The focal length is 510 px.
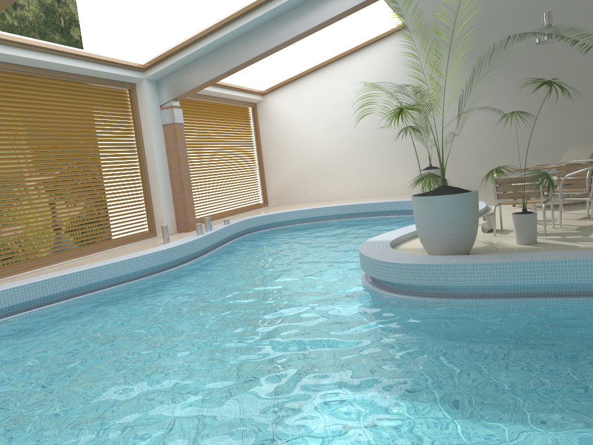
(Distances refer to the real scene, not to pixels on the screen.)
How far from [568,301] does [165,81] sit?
27.4 ft

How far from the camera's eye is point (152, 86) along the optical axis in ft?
33.0

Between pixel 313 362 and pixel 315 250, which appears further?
pixel 315 250

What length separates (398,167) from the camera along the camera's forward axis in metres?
13.6

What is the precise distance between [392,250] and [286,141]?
967cm

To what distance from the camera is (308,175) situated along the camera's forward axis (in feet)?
47.8

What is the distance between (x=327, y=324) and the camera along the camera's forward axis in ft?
14.1

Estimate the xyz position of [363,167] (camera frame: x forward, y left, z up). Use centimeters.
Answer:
(1397, -182, 149)

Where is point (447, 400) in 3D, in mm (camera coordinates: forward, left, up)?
(2777, -816, -960)

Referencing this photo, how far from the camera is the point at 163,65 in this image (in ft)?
31.7

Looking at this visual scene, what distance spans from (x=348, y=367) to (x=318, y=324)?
1.00m

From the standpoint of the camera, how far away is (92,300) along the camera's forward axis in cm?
625

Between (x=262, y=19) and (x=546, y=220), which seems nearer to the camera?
(x=546, y=220)

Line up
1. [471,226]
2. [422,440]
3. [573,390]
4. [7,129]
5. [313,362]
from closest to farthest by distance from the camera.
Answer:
1. [422,440]
2. [573,390]
3. [313,362]
4. [471,226]
5. [7,129]

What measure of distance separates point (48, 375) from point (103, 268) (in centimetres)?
308

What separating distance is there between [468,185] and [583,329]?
32.6 feet

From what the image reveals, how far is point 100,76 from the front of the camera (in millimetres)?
9024

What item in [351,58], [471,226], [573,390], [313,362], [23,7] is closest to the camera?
[573,390]

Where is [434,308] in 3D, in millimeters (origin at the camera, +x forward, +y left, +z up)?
(4414, -1182, -739)

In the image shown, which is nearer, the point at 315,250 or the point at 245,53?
the point at 315,250

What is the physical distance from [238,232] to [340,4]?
484cm

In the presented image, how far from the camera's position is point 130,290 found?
261 inches

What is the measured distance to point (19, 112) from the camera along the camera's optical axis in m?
7.79
